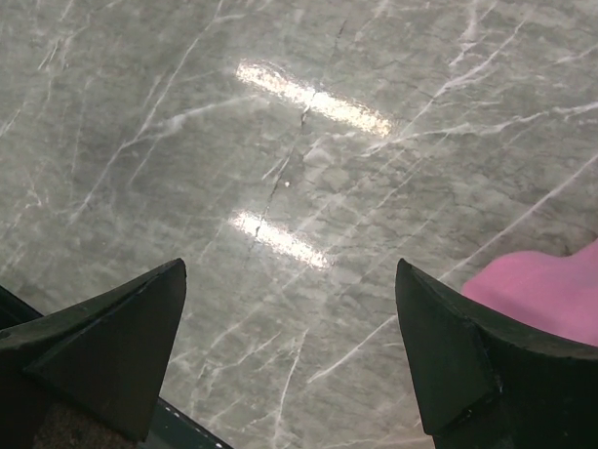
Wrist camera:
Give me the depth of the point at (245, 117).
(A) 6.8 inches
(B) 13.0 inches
(B)
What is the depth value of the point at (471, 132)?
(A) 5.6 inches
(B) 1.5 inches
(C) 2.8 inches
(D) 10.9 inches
(D)
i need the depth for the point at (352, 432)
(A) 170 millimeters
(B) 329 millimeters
(B)
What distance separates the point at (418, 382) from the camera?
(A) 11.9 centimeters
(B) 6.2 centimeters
(A)
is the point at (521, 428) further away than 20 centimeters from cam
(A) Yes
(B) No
(B)
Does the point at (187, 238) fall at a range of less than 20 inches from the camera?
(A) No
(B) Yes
(B)
